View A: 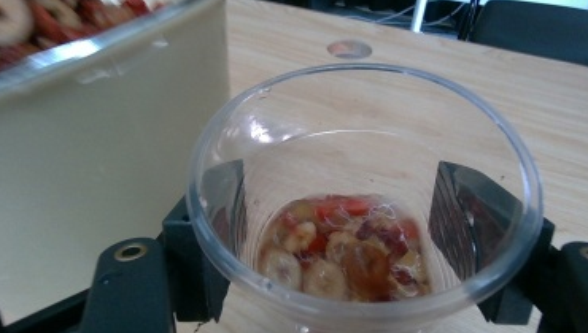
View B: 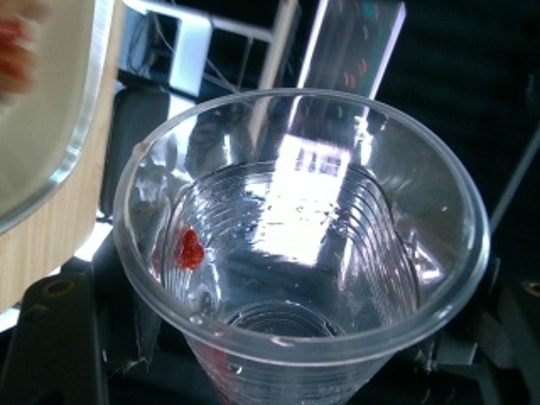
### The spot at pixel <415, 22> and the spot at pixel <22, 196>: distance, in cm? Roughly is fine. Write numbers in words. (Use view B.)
Two hundred thirteen centimetres.

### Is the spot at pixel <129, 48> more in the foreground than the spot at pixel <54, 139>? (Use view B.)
No.

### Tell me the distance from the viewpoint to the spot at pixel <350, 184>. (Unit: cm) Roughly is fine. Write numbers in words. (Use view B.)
Thirteen centimetres.

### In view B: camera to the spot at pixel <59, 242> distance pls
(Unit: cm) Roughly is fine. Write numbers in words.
Forty centimetres.

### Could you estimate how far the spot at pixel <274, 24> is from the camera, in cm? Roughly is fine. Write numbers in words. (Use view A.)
Forty-three centimetres.

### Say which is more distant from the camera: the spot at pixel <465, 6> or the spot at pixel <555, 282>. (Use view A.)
The spot at pixel <465, 6>.

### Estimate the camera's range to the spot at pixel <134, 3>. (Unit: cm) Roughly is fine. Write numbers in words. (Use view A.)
Fifteen centimetres.

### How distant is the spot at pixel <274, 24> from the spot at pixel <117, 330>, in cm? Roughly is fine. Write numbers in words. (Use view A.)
Forty-three centimetres.

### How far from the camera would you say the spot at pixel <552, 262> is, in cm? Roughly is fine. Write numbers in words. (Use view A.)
Seven centimetres.

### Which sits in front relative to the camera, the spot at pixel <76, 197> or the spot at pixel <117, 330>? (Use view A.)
The spot at pixel <117, 330>.

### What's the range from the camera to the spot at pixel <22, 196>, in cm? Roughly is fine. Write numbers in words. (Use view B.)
Eleven centimetres.

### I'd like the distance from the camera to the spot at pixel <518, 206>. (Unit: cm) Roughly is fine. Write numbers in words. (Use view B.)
Two hundred twenty-six centimetres.

